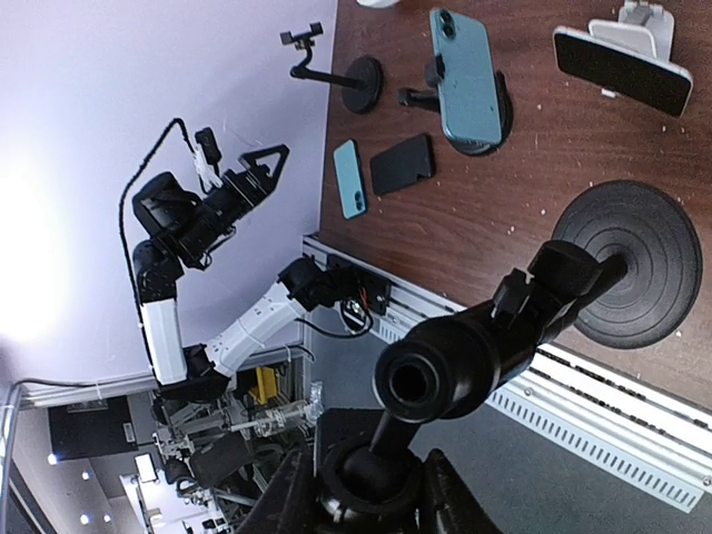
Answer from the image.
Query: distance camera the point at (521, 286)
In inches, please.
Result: 3.7
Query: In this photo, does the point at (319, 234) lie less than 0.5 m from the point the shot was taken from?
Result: No
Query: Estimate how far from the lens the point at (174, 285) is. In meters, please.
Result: 0.476
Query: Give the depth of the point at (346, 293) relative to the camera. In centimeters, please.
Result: 70.2
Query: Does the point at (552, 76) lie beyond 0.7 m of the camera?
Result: No
